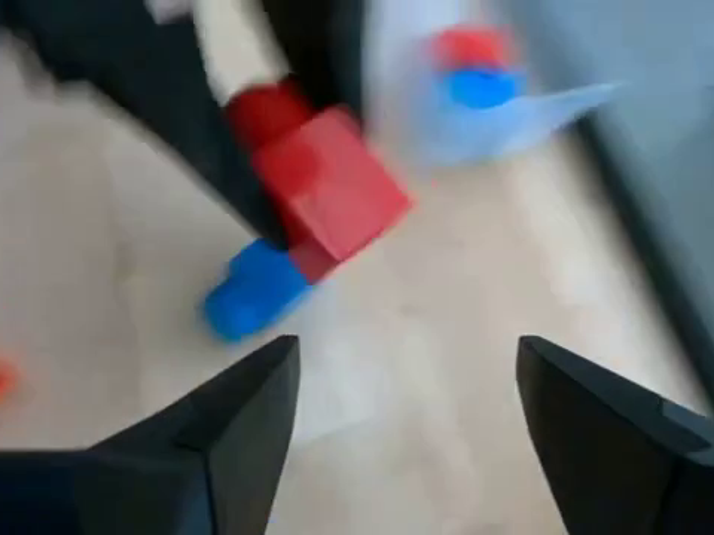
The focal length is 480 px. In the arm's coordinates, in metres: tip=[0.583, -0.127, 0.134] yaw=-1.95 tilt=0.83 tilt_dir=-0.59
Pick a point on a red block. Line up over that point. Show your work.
Red block: pixel (335, 190)
Where the gripper would land: (320, 427)
Error right in the image ≈ -0.017 m, ignoring height (the point only appears right of the landing spot because of the viewpoint)
Error up in the image ≈ 0.048 m
Image right, in the arm's axes = (cos(yaw), sin(yaw)) = (cos(-1.95), sin(-1.95)) = (-0.370, -0.929)
Image up, in the arm's axes = (-sin(yaw), cos(yaw)) = (0.929, -0.370)
Move = error right × image right + error up × image up = -0.017 × (-0.370, -0.929) + 0.048 × (0.929, -0.370) = (0.051, -0.002) m
New position = tip + move = (0.583, -0.127) + (0.051, -0.002) = (0.634, -0.129) m
Distance to move = √(0.051² + (-0.002)²) = 0.051 m
Lined up to begin with (within 0.02 m)? 0.051 ≥ 0.02, so no
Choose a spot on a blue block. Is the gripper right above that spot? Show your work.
Blue block: pixel (262, 289)
Where the gripper would land: (320, 427)
Error right in the image ≈ -0.034 m
Error up in the image ≈ 0.052 m
Image right, in the arm's axes = (cos(yaw), sin(yaw)) = (cos(-1.95), sin(-1.95)) = (-0.370, -0.929)
Image up, in the arm's axes = (-sin(yaw), cos(yaw)) = (0.929, -0.370)
Move = error right × image right + error up × image up = -0.034 × (-0.370, -0.929) + 0.052 × (0.929, -0.370) = (0.061, 0.012) m
New position = tip + move = (0.583, -0.127) + (0.061, 0.012) = (0.644, -0.115) m
Distance to move = √(0.061² + 0.012²) = 0.062 m
Lined up (within 0.02 m)? 0.062 ≥ 0.02, so no
